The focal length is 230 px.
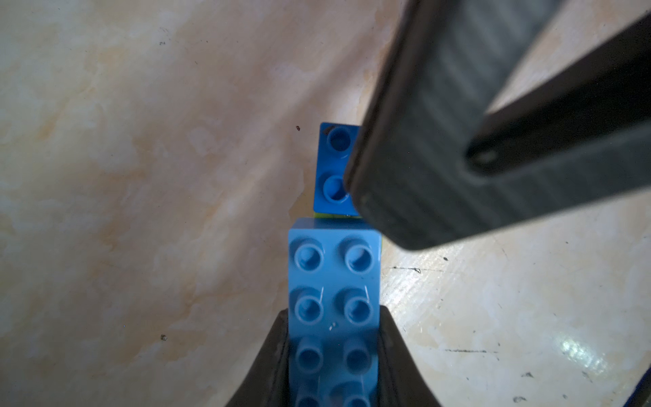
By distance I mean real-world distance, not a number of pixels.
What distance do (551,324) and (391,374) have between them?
0.14 metres

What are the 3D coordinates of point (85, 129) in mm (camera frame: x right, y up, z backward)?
(-146, 37, -137)

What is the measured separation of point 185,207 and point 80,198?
0.200ft

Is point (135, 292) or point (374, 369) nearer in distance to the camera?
point (374, 369)

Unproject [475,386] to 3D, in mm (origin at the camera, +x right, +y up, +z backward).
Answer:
(89, -108, -137)

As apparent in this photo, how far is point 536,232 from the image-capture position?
5.71 inches

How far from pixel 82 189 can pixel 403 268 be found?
19.6cm

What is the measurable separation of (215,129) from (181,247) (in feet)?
0.23

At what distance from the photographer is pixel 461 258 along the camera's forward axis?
14.2 cm

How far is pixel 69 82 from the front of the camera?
0.453 ft

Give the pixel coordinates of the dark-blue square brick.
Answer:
(332, 162)

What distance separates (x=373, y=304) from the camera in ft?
0.25

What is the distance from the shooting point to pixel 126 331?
13.0 cm

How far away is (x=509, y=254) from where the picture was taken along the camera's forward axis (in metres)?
0.14

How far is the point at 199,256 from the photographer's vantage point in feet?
0.44

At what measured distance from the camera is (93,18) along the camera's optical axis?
14.1 cm

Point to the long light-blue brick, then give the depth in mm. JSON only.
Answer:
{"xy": [334, 275], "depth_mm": 75}
